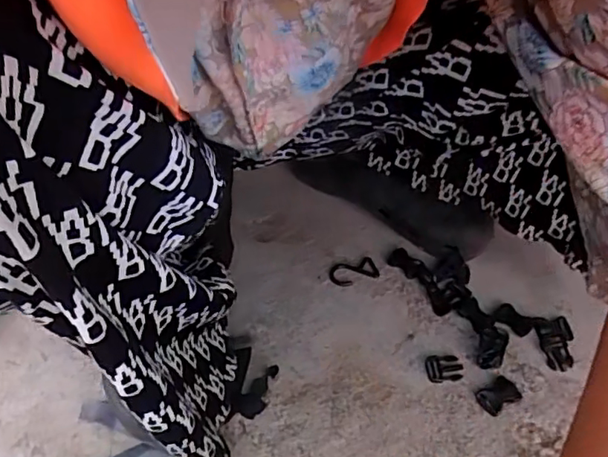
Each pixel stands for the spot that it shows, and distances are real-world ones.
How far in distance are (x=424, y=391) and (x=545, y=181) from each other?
217 millimetres

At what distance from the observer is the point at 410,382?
0.517m

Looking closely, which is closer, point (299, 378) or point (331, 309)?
point (299, 378)

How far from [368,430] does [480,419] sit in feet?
0.330

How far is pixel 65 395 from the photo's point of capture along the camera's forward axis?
51.7 cm

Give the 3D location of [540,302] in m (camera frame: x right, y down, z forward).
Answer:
(0.247, 0.077, 0.578)

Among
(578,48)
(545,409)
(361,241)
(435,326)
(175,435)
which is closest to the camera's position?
(578,48)

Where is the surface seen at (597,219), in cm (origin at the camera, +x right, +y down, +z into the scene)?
(15.1, -0.5, 28.4)

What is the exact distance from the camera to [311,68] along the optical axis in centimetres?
29.4

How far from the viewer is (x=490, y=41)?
0.329m

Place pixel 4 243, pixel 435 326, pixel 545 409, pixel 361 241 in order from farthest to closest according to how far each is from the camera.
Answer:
pixel 361 241, pixel 435 326, pixel 545 409, pixel 4 243

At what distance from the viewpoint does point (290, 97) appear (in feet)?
1.028

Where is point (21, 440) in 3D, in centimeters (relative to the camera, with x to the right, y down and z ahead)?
(-25.8, 19.3, 50.6)

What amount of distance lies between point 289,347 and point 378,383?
0.091 metres

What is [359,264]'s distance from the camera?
0.602 meters

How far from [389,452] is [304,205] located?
297mm

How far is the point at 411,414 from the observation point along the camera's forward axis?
0.495m

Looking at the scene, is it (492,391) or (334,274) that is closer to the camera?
(492,391)

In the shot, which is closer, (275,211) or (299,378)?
(299,378)

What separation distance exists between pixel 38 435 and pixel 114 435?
72mm

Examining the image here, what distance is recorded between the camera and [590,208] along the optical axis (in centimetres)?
29.0

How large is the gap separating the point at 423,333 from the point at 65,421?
34.8 centimetres

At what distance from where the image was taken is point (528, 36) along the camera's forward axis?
257 mm
